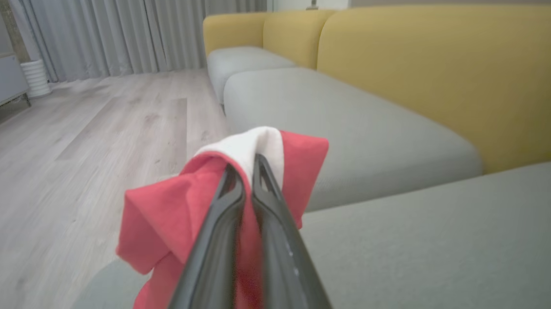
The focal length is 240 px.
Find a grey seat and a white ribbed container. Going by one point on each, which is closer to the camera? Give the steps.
Grey seat: at (396, 154), depth: about 59.3 cm
White ribbed container: at (34, 69), depth: about 233.3 cm
Comparison: 59.3 < 233.3
Closer: grey seat
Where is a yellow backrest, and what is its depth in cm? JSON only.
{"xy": [461, 61], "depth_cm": 68.0}
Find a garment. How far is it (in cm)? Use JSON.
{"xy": [294, 150], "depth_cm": 12.0}
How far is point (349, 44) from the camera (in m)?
1.187
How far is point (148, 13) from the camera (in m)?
3.007
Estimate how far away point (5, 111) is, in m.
2.118
